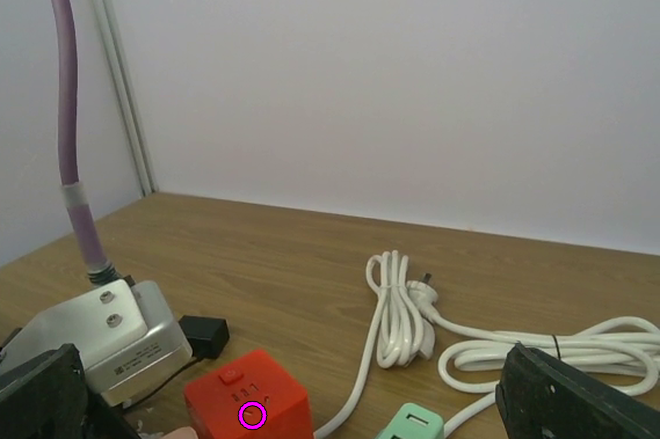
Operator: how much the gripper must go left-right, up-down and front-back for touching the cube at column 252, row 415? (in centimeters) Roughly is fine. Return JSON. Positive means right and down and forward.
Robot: {"right_cm": -2, "down_cm": 14, "forward_cm": 11}
